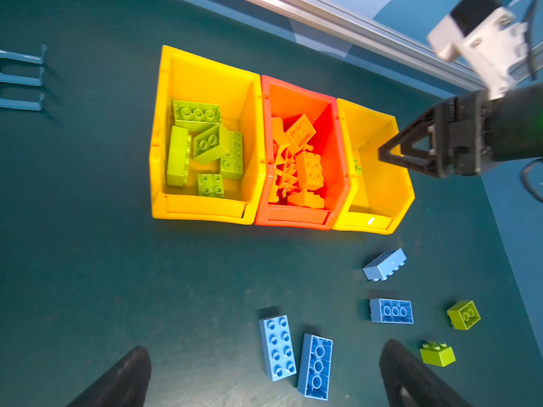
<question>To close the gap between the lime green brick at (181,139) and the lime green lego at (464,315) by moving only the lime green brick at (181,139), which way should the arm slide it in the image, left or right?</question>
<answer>Right.</answer>
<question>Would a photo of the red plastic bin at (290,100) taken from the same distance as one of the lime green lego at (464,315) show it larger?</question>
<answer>Yes.</answer>
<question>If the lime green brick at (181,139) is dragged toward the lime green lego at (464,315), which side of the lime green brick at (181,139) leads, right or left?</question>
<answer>Right.</answer>
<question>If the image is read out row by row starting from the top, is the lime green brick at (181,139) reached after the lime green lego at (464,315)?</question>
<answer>No.</answer>
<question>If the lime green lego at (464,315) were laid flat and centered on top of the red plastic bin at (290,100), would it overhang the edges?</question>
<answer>No.</answer>
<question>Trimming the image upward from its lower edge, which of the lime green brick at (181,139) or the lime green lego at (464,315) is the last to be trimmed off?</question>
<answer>The lime green brick.</answer>
